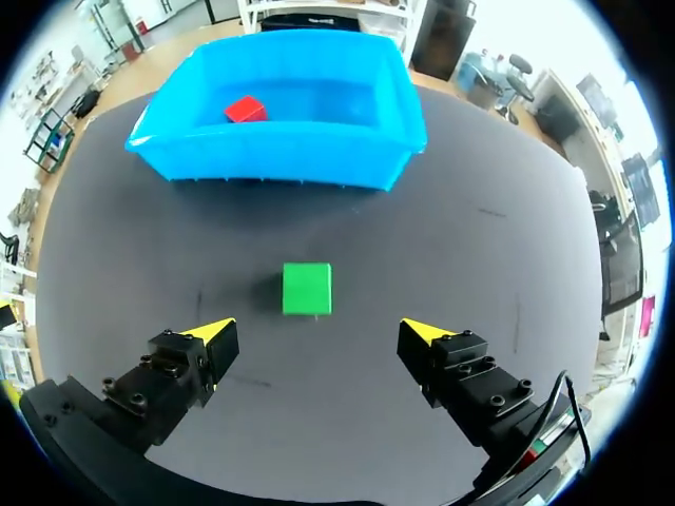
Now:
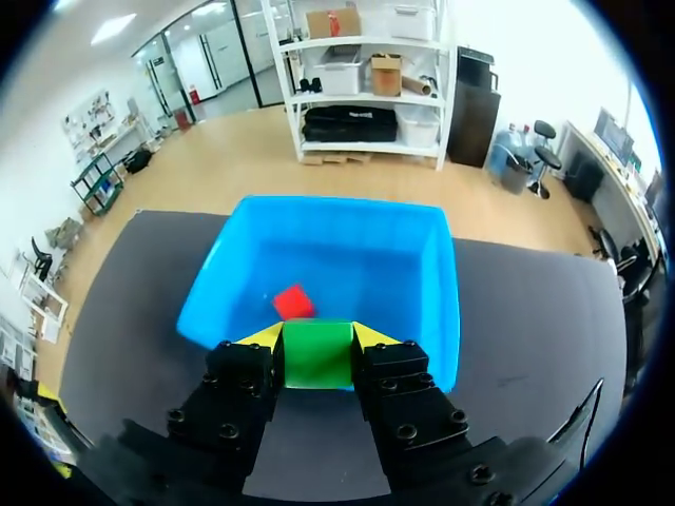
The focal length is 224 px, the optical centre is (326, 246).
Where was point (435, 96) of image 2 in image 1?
[403, 8]
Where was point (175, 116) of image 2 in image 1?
[122, 50]
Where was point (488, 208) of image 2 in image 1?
hidden
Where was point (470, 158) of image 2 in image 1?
[436, 71]
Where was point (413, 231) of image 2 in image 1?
[366, 60]
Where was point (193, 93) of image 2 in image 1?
[140, 24]
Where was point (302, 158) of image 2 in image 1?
hidden
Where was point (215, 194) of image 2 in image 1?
hidden
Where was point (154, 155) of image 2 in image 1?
[102, 92]
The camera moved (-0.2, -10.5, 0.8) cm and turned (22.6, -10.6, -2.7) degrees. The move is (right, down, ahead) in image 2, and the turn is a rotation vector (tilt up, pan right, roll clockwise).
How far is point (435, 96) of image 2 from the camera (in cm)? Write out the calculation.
In image 1: (403, 8)
Lens distortion: too large to triangulate
Depth by eye ~ 112.4 cm
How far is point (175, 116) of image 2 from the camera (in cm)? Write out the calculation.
In image 1: (122, 50)
Lens distortion: too large to triangulate
Depth by eye ~ 270.7 cm
